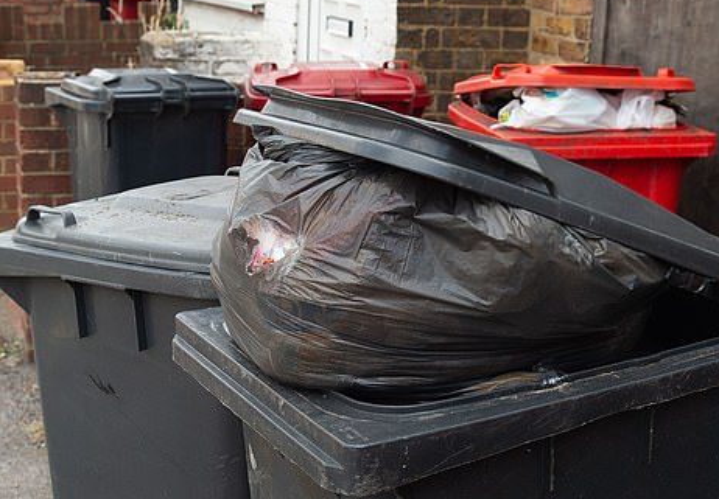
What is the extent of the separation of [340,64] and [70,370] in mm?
2798

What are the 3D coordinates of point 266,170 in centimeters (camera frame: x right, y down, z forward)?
(-18, -15, 244)

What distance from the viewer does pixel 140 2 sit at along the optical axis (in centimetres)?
1282

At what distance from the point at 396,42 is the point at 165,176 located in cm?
162

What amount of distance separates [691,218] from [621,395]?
9.78 feet

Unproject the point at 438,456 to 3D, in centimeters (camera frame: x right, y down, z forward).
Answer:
(13, 35, 214)

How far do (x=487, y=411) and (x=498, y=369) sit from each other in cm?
15

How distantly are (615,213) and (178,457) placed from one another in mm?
1333

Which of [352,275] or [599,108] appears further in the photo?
[599,108]

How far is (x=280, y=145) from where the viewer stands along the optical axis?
2.49 metres

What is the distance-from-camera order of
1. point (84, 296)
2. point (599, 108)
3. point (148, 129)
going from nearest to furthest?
point (84, 296) → point (599, 108) → point (148, 129)

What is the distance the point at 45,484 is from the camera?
4956mm

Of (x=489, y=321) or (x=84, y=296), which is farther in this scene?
(x=84, y=296)

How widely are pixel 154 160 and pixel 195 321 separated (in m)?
2.91

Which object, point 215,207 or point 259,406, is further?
point 215,207

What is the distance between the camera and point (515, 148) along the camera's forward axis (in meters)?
2.32

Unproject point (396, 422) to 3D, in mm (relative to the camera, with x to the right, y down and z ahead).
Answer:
(63, 297, 2182)

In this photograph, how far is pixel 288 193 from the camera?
234 centimetres

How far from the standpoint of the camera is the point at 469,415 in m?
2.19

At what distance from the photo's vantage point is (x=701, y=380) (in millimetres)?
2445

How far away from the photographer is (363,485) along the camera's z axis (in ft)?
6.88

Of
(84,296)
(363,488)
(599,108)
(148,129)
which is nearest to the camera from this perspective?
(363,488)

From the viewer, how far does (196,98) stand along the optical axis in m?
5.56
